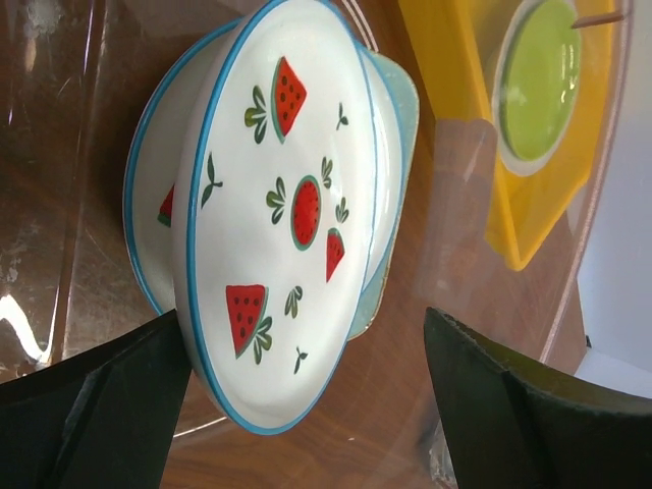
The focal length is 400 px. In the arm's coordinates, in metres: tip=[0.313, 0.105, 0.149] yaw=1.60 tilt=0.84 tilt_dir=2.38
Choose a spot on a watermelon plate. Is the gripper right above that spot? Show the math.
Watermelon plate: at (284, 203)
Where the gripper would land: (268, 288)
Gap right in the picture ≈ 0.016 m
Gap up in the picture ≈ 0.034 m
Picture right, in the arm's axes = (cos(yaw), sin(yaw)) = (cos(1.60), sin(1.60)) = (-0.029, 1.000)
Picture up, in the arm's axes = (-sin(yaw), cos(yaw)) = (-1.000, -0.029)
Move = gap right × picture right + gap up × picture up = 0.016 × (-0.029, 1.000) + 0.034 × (-1.000, -0.029) = (-0.034, 0.015) m
Goal = tip + move = (0.313, 0.105) + (-0.034, 0.015) = (0.279, 0.120) m
Length of the move = √((-0.034)² + 0.015²) = 0.037 m
Lined up (within 0.02 m)? 0.037 ≥ 0.02, so no
